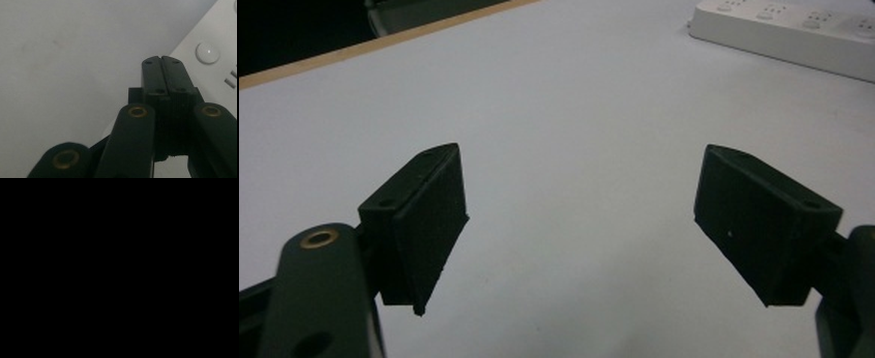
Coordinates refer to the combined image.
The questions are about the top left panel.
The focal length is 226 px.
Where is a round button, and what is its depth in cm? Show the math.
Position in the image: (206, 53)
Edge pixels: (195, 49), (218, 59)
Apparent size = √((218 - 195)² + (59 - 49)²) = 25 px
Physical size ≈ 1.5 cm
Depth = focal length · physical size / apparent size = 226 · 1.5 / 25 = 13.6 cm
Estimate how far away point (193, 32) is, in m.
0.141
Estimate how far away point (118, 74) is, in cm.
16.5
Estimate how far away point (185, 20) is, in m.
0.178
